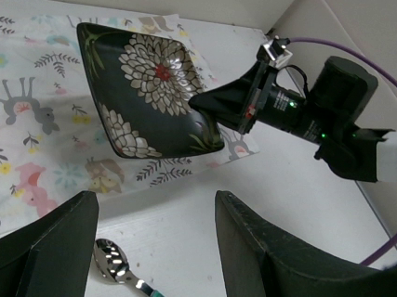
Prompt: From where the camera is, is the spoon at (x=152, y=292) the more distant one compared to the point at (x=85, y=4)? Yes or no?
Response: no

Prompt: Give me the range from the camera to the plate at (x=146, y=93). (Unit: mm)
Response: Somewhere near 487 millimeters.

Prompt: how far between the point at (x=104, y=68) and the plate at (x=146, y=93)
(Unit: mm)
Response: roughly 68 millimeters

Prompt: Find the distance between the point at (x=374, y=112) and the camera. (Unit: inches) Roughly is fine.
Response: The camera is 34 inches from the point at (x=374, y=112).

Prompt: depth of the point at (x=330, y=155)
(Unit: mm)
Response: About 502 millimeters from the camera.

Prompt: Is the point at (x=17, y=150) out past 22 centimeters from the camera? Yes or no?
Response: yes

